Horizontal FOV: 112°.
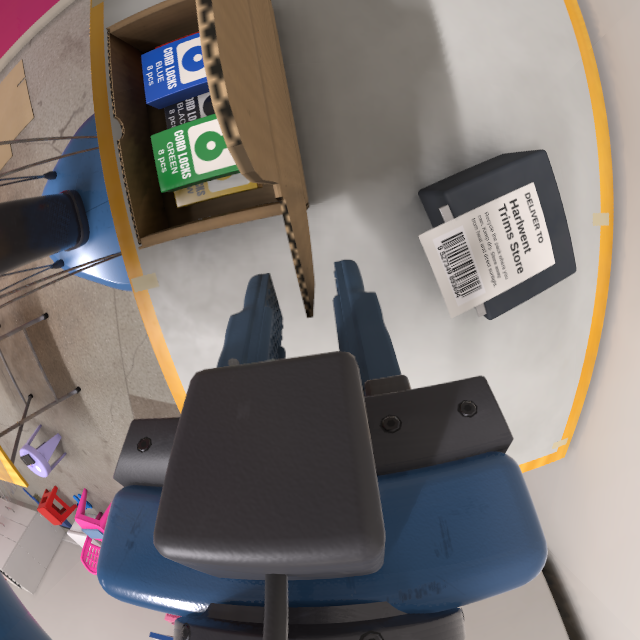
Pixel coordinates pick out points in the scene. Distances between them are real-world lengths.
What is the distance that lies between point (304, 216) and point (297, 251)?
3.11 inches

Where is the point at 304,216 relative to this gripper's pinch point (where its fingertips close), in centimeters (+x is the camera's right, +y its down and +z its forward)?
(-0.3, -4.9, 3.5)

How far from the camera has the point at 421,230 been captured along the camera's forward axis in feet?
0.99

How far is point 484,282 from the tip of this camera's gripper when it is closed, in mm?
167

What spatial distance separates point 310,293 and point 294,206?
4.0cm

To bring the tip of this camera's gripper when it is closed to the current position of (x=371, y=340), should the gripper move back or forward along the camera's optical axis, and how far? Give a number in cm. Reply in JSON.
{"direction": "back", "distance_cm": 5.6}

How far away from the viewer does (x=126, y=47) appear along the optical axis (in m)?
0.20

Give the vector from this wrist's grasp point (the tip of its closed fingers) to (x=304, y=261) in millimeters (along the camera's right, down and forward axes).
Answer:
(-1, -12, -14)

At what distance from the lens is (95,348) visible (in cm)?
121.6

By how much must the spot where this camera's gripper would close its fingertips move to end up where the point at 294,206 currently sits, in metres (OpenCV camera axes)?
(-0.005, -0.035, -0.021)

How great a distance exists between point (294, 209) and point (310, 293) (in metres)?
0.04

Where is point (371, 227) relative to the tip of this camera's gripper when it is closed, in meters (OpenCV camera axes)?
(0.056, -0.075, 0.145)

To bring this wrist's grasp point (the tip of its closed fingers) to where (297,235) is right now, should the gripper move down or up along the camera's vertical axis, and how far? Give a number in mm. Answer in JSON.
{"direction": "up", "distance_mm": 20}

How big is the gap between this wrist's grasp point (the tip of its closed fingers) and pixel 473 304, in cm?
16.5

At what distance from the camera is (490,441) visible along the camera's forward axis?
0.06 meters

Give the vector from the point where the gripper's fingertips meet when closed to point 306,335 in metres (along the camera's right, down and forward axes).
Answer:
(-0.008, 0.030, 0.189)

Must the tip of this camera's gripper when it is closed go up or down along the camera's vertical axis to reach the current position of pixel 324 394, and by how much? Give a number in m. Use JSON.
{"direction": "down", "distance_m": 0.025}

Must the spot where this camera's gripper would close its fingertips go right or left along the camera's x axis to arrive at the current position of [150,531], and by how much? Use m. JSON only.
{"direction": "left", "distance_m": 0.029}

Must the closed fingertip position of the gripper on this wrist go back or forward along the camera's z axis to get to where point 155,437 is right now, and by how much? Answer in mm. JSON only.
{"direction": "back", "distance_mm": 85}

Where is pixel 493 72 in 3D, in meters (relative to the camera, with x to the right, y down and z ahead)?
(0.178, -0.254, 0.234)
